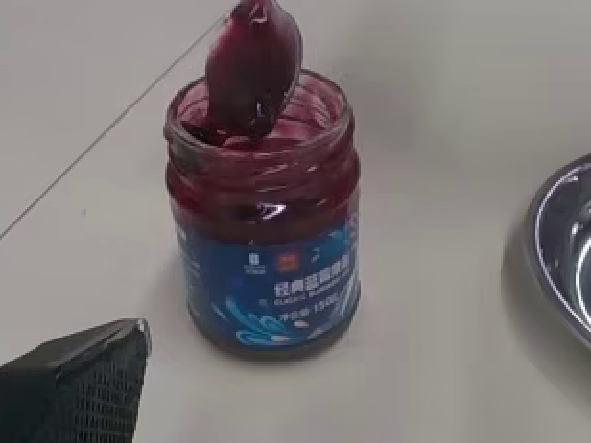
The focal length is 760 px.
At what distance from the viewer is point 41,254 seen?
298 millimetres

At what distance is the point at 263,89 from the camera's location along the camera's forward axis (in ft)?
0.715

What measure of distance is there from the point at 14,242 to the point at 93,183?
0.149 feet

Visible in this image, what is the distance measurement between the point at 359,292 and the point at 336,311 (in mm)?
21

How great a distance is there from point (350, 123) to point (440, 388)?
8.9cm

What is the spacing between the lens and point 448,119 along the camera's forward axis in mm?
364

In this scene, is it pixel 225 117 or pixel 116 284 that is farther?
pixel 116 284

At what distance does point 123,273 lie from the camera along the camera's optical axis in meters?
0.287

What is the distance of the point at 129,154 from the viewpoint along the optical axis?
13.83 inches

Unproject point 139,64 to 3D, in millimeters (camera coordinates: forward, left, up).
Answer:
(422, 83, 84)

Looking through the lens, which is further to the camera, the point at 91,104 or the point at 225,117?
the point at 91,104

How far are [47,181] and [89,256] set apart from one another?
0.192 ft

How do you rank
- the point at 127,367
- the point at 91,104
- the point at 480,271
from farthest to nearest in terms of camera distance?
the point at 91,104
the point at 480,271
the point at 127,367

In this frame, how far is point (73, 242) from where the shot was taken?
0.302 meters

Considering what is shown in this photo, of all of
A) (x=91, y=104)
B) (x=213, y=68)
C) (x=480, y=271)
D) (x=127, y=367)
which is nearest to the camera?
(x=127, y=367)

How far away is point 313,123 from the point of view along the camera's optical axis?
0.753 feet

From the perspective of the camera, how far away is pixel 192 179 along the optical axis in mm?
210

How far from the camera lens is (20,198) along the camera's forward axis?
327 mm

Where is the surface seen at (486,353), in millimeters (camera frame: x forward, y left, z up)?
(248, -64, -45)

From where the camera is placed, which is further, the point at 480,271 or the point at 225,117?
the point at 480,271

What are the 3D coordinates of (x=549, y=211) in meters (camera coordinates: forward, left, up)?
(0.273, -0.093, 0.003)

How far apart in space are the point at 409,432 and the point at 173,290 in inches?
4.01
